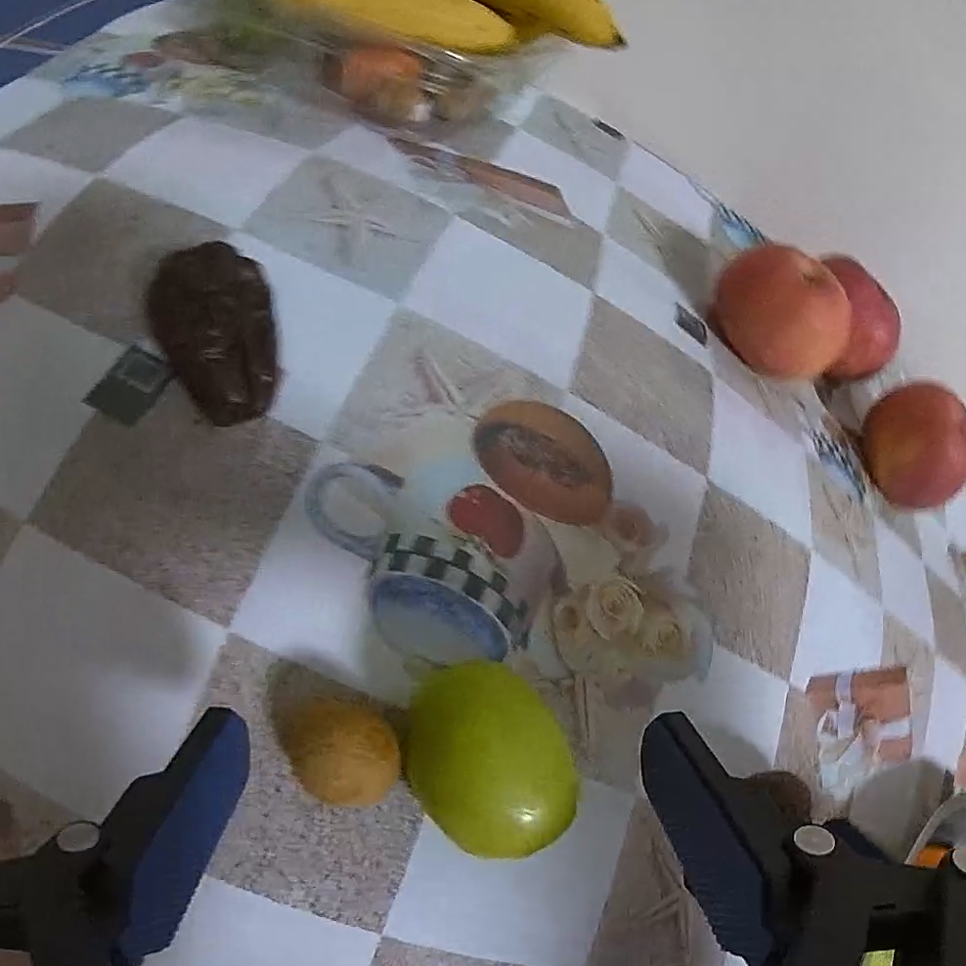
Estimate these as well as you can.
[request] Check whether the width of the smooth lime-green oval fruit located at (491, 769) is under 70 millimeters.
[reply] yes
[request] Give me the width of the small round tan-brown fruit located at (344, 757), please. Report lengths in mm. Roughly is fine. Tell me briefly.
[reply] About 26 millimeters across.
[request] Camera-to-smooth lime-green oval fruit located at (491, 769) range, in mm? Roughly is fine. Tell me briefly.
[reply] Roughly 128 millimeters.
